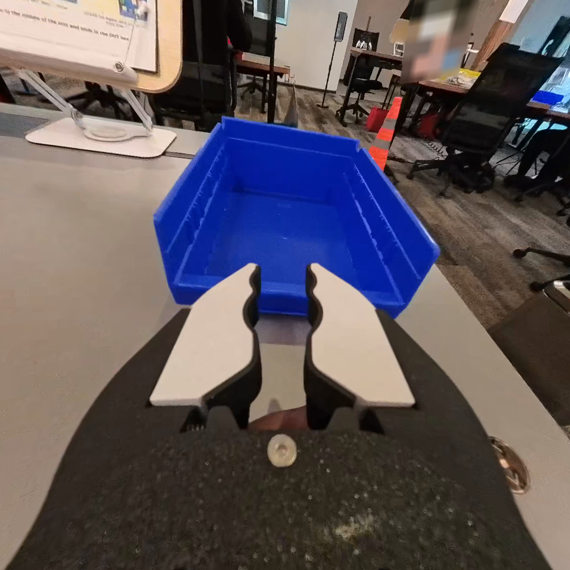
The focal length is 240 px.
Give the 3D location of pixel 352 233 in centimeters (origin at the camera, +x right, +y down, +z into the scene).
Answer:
(9.4, -7.2, 33.5)

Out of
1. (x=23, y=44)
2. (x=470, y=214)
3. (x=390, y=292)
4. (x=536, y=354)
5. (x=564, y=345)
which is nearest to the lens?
(x=390, y=292)

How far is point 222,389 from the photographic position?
0.213 feet

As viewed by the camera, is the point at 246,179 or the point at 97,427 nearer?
the point at 97,427

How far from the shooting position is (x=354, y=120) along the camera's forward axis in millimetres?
4153

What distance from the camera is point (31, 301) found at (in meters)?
0.217

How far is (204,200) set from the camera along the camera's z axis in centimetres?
26.5

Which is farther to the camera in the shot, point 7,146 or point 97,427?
point 7,146

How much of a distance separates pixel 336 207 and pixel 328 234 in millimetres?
83

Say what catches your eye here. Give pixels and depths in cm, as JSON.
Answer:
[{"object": "blue bin", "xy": [197, 215], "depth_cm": 23.9}]

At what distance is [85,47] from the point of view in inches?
13.23

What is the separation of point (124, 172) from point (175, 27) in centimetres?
22.3

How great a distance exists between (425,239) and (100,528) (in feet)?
0.755

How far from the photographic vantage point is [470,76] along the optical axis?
207.7 centimetres

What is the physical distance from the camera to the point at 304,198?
0.428 m

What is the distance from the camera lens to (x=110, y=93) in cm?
235.3

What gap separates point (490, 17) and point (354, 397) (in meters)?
6.686

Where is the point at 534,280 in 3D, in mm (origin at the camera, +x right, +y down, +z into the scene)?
(1639, -26, 1573)
